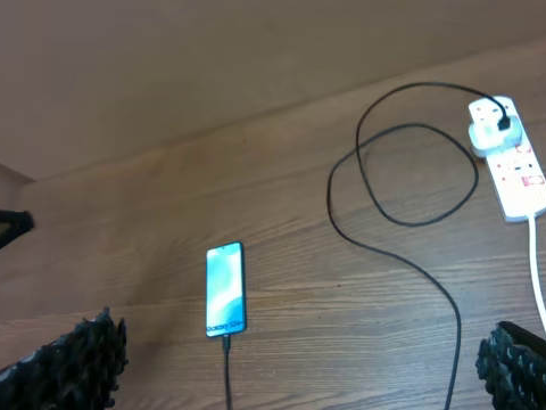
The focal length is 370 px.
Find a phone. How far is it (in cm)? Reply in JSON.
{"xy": [225, 256], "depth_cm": 67.3}
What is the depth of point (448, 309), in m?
0.512
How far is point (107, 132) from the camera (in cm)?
84.3
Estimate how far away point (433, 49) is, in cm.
66.4
